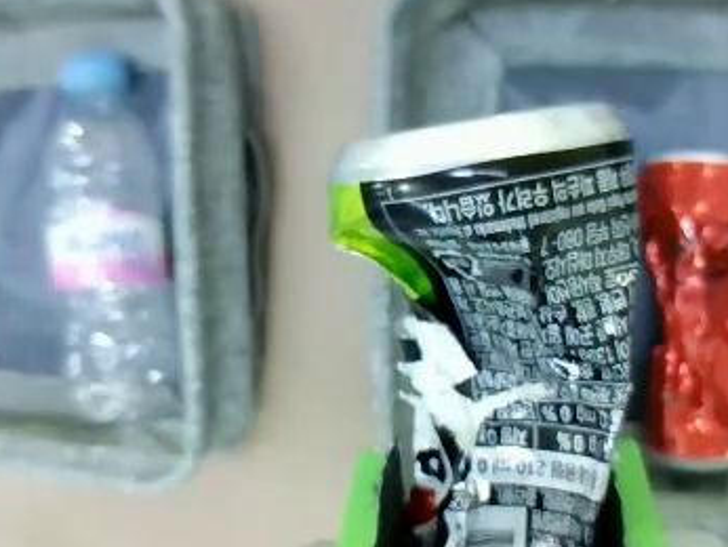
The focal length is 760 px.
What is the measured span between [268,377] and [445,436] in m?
0.267

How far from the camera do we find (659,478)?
1.001 feet

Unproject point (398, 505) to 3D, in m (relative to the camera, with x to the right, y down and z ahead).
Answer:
(0.006, 0.040, 0.131)

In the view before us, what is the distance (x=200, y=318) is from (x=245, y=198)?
0.195 ft

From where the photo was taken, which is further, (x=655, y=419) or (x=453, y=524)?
(x=655, y=419)

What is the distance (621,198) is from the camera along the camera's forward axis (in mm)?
108

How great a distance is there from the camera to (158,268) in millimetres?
342

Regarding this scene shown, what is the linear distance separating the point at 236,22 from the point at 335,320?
0.148m

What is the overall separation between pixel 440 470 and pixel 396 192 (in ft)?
0.141

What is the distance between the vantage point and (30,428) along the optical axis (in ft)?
1.232

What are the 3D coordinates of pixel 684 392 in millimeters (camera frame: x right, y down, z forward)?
(125, 47, 283)

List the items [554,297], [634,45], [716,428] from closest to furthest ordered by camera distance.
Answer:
[554,297], [716,428], [634,45]

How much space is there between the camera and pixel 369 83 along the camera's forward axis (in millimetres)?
349

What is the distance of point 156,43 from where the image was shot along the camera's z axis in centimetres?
35.6

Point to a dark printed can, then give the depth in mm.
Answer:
(503,447), 112 mm

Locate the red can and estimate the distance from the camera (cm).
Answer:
[703,310], 28.0 cm

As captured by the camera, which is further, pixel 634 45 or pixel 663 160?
pixel 634 45

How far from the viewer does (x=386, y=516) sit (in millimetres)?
125

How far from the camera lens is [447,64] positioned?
1.063 ft
